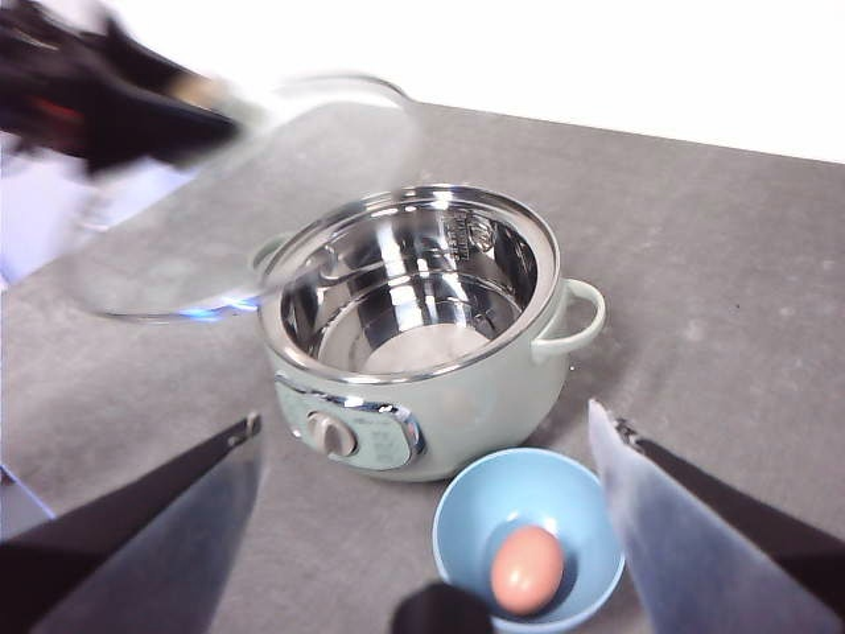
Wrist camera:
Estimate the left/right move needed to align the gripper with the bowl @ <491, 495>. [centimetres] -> right by 4.2
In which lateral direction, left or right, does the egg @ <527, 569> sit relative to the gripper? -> right
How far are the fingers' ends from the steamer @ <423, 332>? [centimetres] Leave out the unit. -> 43.2
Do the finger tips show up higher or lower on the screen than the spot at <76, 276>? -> lower
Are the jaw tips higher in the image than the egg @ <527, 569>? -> yes
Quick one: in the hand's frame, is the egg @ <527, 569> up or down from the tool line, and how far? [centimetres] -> down by 21.3
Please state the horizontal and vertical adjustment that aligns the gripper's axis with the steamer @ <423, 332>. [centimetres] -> left by 0.8, down by 14.7
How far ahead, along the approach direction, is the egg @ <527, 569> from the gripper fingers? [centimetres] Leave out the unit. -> 17.7
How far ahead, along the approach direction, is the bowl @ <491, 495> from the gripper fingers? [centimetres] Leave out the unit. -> 23.0
